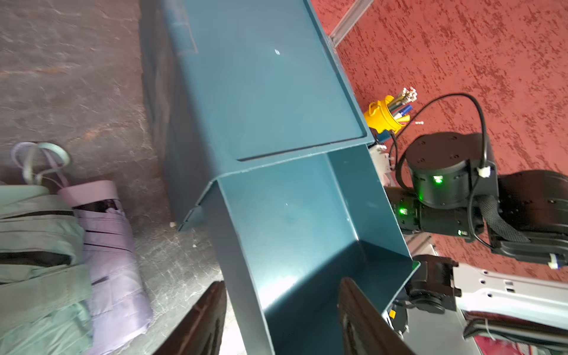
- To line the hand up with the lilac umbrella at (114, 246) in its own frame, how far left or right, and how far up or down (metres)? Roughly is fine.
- You'd move 0.19 meters to the left and 0.08 meters down.
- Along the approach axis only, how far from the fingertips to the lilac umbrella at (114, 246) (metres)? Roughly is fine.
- Something like 0.11 meters.
